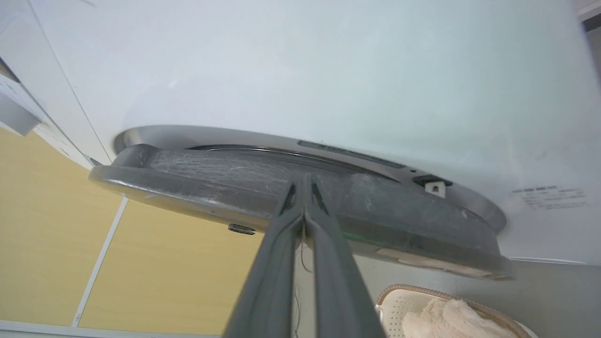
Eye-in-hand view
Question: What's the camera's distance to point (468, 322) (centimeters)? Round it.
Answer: It's roughly 36 cm from the lens.

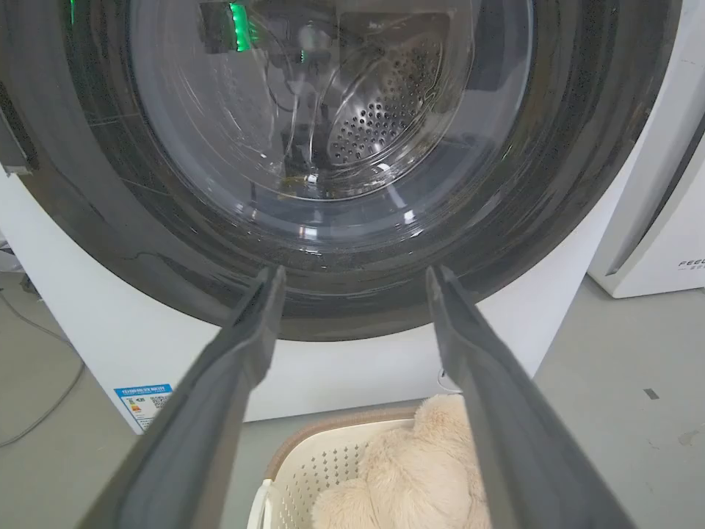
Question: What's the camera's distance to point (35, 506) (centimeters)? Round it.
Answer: It's roughly 48 cm from the lens.

